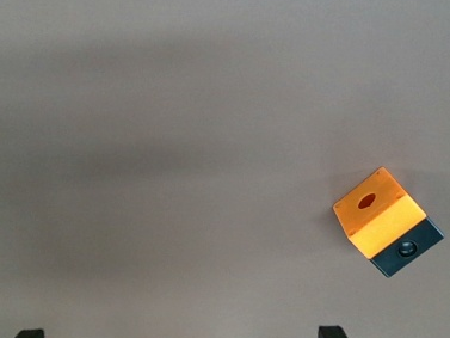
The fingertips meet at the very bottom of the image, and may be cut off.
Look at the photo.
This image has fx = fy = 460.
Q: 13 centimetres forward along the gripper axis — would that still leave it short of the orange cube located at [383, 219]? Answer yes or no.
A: yes
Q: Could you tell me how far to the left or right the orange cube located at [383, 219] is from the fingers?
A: right by 17.6 centimetres
